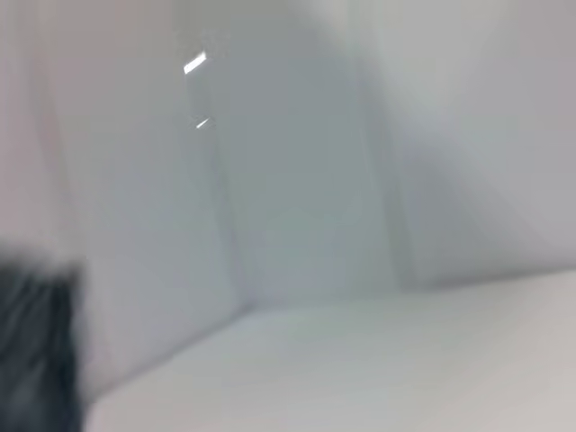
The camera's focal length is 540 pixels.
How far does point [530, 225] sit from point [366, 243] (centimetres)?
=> 22.1 centimetres
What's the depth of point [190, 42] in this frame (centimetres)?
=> 86.7 centimetres
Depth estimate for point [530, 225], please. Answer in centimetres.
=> 69.8 centimetres
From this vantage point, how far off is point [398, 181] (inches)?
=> 29.8 inches
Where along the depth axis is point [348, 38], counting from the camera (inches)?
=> 29.4 inches
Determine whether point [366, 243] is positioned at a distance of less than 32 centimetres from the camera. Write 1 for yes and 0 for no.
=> 0
